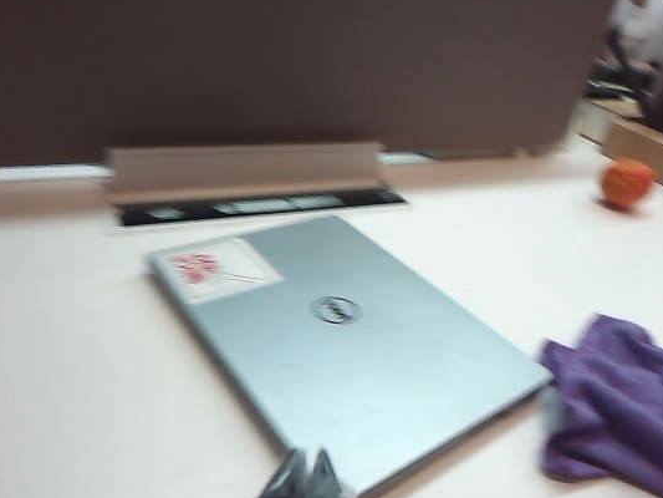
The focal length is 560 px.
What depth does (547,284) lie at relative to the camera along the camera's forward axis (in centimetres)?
64.3

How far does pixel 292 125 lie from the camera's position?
31.30 inches

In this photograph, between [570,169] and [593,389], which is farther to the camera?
[570,169]

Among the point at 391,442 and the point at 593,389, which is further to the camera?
the point at 593,389

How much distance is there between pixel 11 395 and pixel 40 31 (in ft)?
1.298

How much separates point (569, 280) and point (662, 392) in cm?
20.3

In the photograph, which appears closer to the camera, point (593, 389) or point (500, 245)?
point (593, 389)

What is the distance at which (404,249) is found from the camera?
0.677 meters

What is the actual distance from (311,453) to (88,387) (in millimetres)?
179

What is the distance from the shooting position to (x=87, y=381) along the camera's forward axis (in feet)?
1.437

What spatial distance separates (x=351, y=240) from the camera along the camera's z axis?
25.04 inches

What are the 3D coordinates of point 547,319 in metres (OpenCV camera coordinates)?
(0.226, 0.074, 0.580)

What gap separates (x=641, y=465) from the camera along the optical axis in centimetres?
40.5

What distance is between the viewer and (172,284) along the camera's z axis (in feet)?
1.730

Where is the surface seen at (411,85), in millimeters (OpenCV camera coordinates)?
(118, -243, 831)

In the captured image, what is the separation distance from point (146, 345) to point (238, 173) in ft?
1.125

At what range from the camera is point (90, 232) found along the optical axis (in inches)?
24.75

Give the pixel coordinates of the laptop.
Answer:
(342,333)

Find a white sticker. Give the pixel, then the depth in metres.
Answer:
[219,268], 0.558 metres
